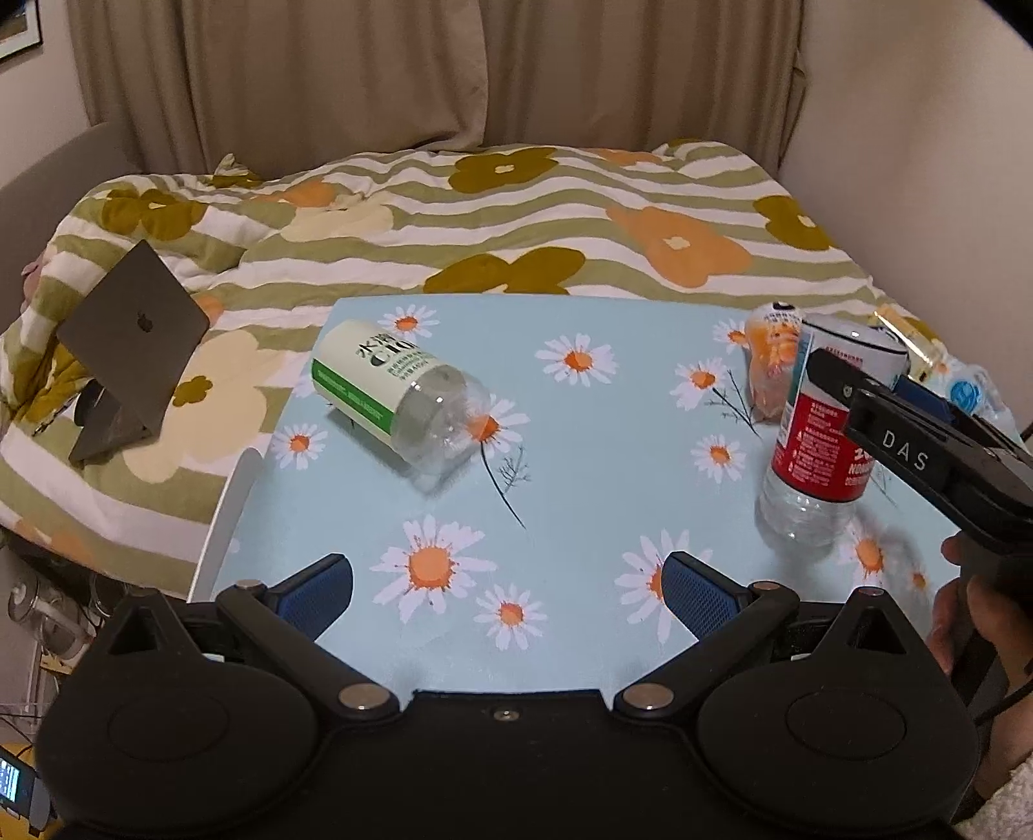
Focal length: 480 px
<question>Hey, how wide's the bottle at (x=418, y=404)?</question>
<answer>2.2 in.</answer>
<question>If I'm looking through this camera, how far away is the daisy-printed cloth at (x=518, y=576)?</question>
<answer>9.9 in.</answer>
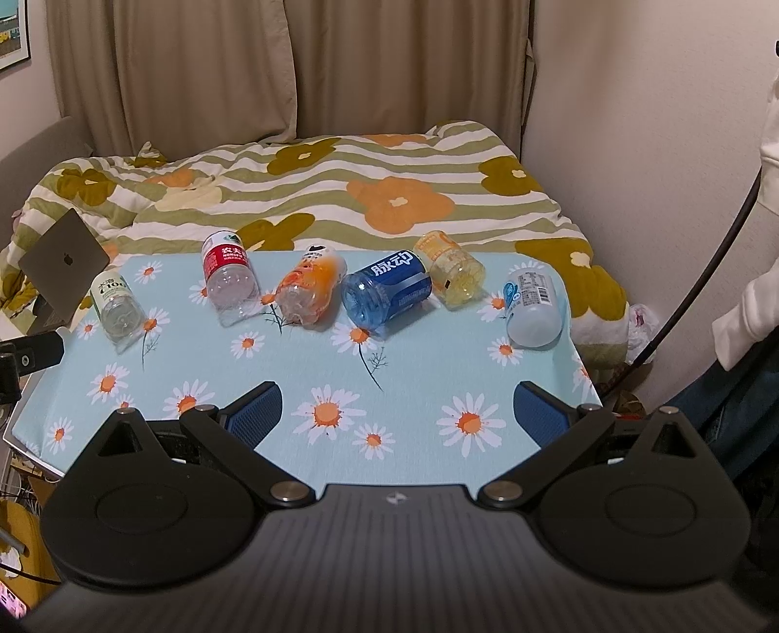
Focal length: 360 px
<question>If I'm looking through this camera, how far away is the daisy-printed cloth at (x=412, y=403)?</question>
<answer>13.2 in.</answer>
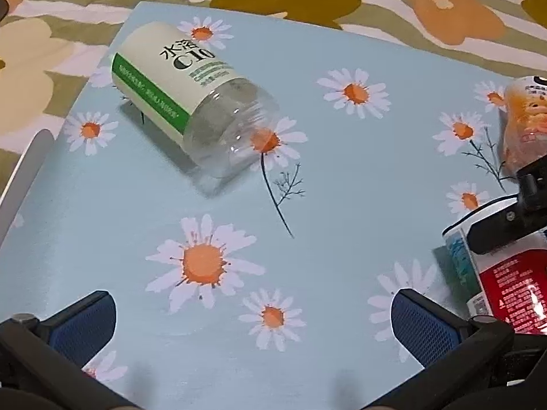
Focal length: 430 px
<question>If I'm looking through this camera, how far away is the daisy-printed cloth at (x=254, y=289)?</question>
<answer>9.6 in.</answer>
